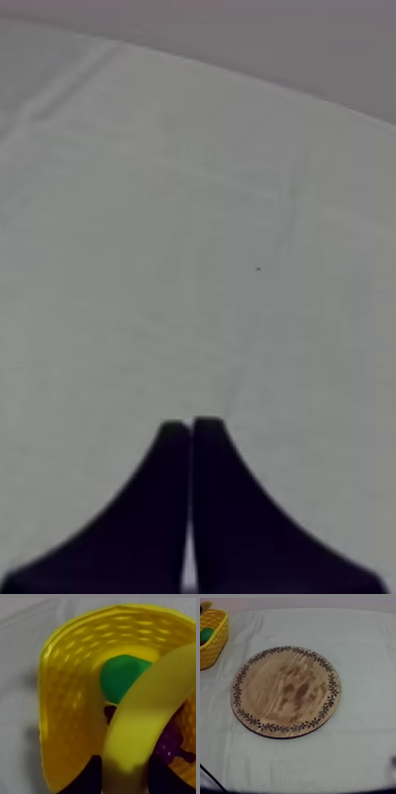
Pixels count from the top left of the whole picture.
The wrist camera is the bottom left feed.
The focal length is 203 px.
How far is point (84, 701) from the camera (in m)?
0.282
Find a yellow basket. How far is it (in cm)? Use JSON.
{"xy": [62, 702], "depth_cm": 25.1}
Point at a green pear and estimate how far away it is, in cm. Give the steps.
Position in the image: (120, 676)
Edges: (103, 693), (134, 656)
Size in pixels = sqrt((134 - 103)**2 + (693 - 656)**2) = 48 px
Real size ~ 6.4 cm
Distance = focal length * real size / size in pixels = 203 * 6.4 / 48 = 27.1 cm
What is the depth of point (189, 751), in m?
0.241
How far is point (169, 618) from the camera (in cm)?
20.6
